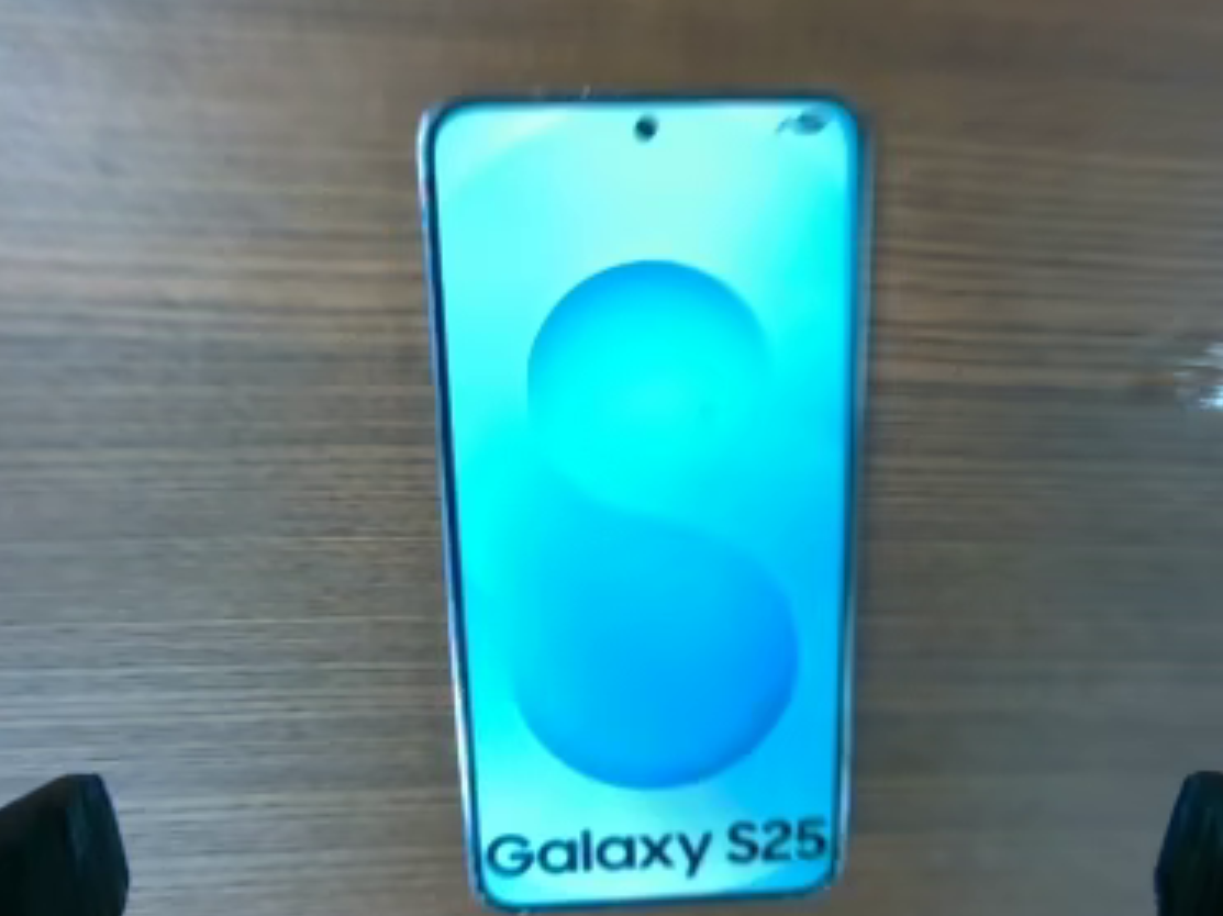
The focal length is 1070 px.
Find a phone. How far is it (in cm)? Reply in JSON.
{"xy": [641, 219], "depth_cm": 17.3}
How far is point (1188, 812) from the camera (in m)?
0.092
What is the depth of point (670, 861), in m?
0.200
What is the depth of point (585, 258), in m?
0.173
